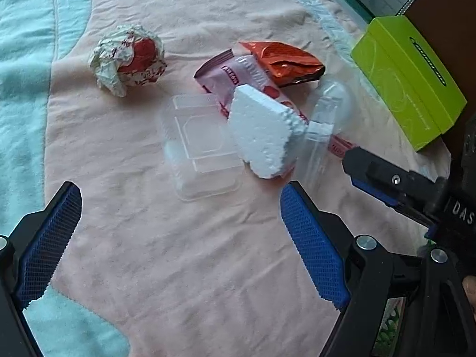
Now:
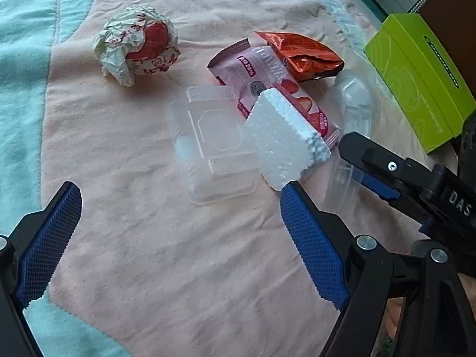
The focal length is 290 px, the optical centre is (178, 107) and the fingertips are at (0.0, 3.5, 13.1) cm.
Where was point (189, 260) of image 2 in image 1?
[177, 251]
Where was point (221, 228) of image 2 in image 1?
[206, 223]
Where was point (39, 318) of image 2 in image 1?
[42, 303]
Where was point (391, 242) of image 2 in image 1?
[385, 238]
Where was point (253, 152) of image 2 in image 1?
[235, 153]
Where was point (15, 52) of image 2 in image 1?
[19, 68]
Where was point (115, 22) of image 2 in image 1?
[107, 40]
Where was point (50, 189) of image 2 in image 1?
[52, 189]
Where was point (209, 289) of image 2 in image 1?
[196, 277]
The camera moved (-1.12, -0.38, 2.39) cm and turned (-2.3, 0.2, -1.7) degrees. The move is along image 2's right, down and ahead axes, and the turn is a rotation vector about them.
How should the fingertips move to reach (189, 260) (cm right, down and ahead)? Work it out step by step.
Same point in image 1: (177, 251)
Lens distortion: too large to triangulate
Depth by eye ≈ 16.7 cm
Right of the camera ≈ 0.7 cm
Down from the camera ≈ 9.8 cm
Offset = (right, down, depth) - fingertips = (0.7, 9.8, 16.7) - (0.0, 3.5, 13.1) = (0.7, 6.3, 3.6) cm
Would closing now pinch that exact spot? no
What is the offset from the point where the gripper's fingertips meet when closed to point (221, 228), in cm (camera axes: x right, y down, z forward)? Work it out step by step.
Same point in image 1: (206, 223)
Lens distortion: small
Without the rotation = (206, 223) rotated by (2.3, -0.2, 1.7) degrees = (201, 210)
Shift in x = 201 - 221 = -20 px
Pixels from centre = 201 - 178 = 23 px
Depth = (focal length × move right - pixels from centre × move ahead) / shift = (290 × (-1.12) - 23 × 2.39) / (-20) = (-324.8 - 54.97) / (-20) = -379.77 / (-20) = 19.0 cm
Right of the camera ≈ 3.0 cm
Down from the camera ≈ 8.5 cm
Offset = (right, down, depth) - fingertips = (3.0, 8.5, 19.0) - (0.0, 3.5, 13.1) = (3.0, 5.0, 5.9) cm
Would closing now pinch that exact spot? no
